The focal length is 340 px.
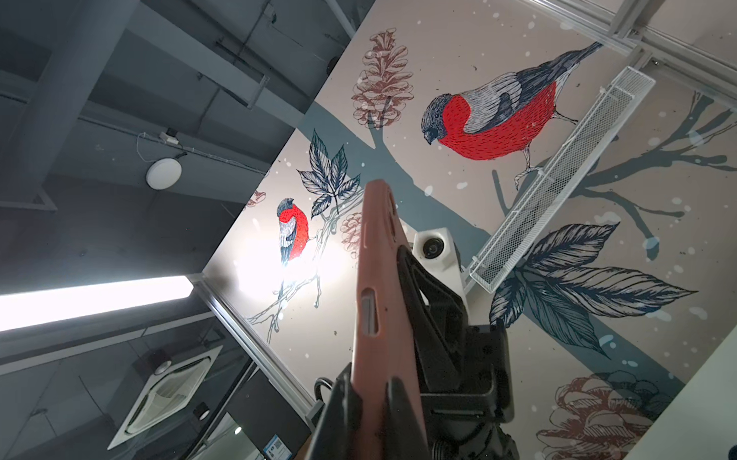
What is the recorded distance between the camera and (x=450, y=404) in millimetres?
208

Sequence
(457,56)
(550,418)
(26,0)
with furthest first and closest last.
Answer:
(26,0) > (457,56) > (550,418)

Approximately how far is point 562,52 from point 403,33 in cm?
36.3

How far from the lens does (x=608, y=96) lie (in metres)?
0.610

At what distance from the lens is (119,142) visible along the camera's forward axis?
2041 mm

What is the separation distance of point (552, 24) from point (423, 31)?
0.284m

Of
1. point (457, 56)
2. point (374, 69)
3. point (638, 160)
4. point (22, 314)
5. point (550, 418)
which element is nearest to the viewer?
point (22, 314)

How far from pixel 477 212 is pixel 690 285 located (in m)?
0.394

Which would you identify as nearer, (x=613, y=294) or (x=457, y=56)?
(x=613, y=294)

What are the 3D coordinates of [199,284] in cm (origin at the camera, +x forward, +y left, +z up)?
(93.9, 46.2, -13.7)

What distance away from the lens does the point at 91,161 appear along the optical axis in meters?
1.985

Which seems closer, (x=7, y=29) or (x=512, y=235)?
(x=512, y=235)

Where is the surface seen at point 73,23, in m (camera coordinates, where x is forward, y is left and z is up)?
(1.345, 1.226, 0.806)

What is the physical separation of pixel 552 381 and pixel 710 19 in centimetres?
66.4

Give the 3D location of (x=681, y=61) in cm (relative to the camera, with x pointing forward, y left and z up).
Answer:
(61.2, -58.9, 29.7)

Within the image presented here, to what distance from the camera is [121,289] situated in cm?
71.7

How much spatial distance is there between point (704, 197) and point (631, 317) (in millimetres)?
247

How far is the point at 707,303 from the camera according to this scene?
621 mm

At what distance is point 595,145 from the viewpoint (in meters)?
0.615

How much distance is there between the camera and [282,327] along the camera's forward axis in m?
0.893

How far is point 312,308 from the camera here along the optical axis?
2.857 feet

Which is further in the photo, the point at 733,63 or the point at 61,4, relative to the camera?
the point at 61,4

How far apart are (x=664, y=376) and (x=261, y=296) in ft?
2.864
